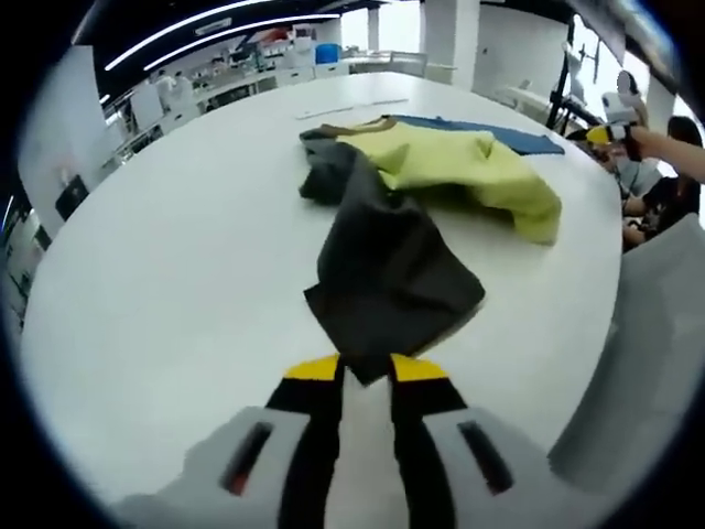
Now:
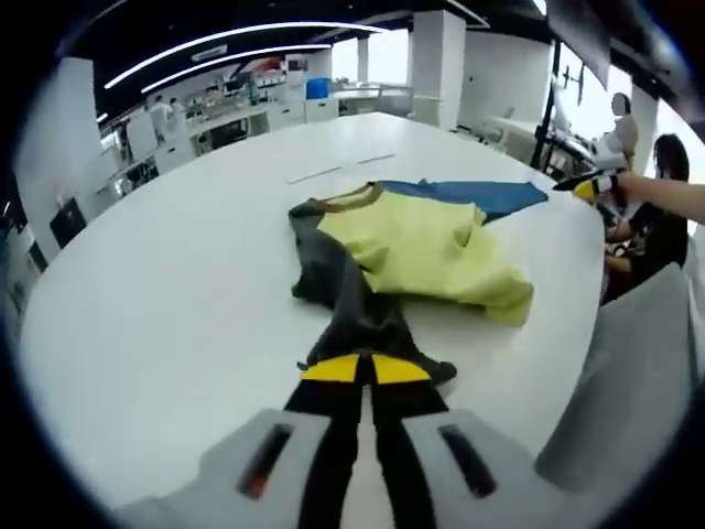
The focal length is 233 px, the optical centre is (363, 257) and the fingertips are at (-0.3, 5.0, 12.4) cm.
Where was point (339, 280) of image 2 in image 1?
[354, 173]
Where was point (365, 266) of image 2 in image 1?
[382, 167]
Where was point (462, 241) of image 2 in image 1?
[483, 150]
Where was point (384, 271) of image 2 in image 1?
[403, 169]
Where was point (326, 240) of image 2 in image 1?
[339, 147]
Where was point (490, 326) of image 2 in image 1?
[519, 241]
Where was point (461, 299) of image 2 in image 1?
[487, 200]
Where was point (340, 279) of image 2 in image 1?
[355, 172]
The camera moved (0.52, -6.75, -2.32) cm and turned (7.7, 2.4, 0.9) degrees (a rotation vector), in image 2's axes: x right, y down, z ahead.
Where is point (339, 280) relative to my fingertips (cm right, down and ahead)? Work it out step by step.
Same point in image 1: (354, 173)
Lens distortion: small
Corrected for the turn = (354, 173) rotated by (-7.7, -2.4, -0.9) degrees = (344, 207)
Disparity in y = 207 - 280 = -73 px
Pixels from centre = 207 - 257 = -50 px
Depth = (focal length * move down - pixels from centre * move ahead) / disparity = (233 * (-6.75) - (-50) * (-2.32)) / (-73) = (-1572.75 - 116) / (-73) = -1688.75 / (-73) = 23.1 cm
Right of the camera = (x - centre x) * depth / focal length = (339 - 363) * 23.1 / 233 = -2.4 cm
Down from the camera = (y - centre y) * depth / focal length = (280 - 257) * 23.1 / 233 = 2.3 cm
Offset = (right, down, depth) - fingertips = (-2.4, 2.3, 23.1) - (-0.3, 5.0, 12.4) = (-2.1, -2.7, 10.7) cm
Would the fingertips close on that exact spot? no
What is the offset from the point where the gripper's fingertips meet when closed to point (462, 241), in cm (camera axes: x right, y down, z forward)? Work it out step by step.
Same point in image 1: (483, 150)
Lens distortion: too large to triangulate
Depth ~ 24.2 cm
Right of the camera ~ 11.0 cm
Down from the camera ~ -1.8 cm
Offset = (right, down, depth) - fingertips = (11.0, -1.8, 24.2) - (-0.3, 5.0, 12.4) = (11.3, -6.8, 11.8) cm
Would the fingertips close on that exact spot? no
